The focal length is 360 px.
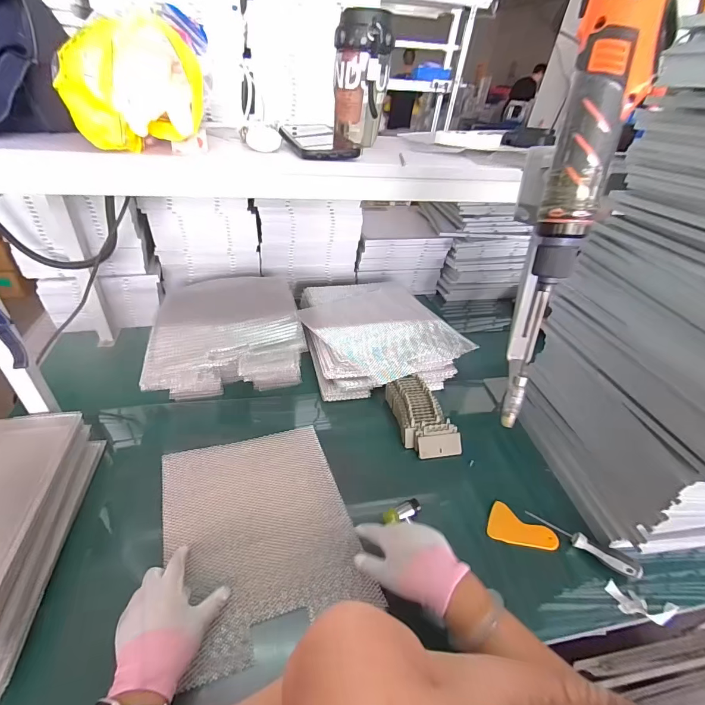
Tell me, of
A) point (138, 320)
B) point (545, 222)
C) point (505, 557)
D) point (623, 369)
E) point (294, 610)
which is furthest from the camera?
point (138, 320)

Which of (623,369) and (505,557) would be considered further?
(505,557)

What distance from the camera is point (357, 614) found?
9.0 centimetres

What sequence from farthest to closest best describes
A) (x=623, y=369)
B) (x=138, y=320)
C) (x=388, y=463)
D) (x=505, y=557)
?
1. (x=388, y=463)
2. (x=138, y=320)
3. (x=505, y=557)
4. (x=623, y=369)

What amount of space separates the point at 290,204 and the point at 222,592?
0.856 metres

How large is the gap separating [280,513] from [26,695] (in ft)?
1.202

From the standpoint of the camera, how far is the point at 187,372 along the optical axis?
627mm

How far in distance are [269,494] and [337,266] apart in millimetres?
709

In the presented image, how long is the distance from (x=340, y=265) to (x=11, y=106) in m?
0.766

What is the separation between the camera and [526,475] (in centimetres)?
76.4

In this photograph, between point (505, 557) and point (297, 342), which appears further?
point (505, 557)

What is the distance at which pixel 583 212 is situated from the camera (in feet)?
0.881

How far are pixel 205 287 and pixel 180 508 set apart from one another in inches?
18.07

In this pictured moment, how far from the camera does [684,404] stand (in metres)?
0.455

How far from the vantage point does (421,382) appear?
0.797 meters

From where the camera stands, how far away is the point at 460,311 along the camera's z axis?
4.071ft

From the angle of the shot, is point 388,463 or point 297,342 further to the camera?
point 388,463

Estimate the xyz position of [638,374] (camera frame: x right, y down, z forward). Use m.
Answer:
(0.377, 0.032, 0.514)

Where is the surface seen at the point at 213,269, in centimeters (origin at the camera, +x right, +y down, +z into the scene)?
(-37.7, -22.1, 95.6)

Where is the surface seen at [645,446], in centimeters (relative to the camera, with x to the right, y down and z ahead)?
(38.6, 12.7, 50.8)

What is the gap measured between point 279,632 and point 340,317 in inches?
24.41

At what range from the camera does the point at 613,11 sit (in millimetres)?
240

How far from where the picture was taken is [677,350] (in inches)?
18.17
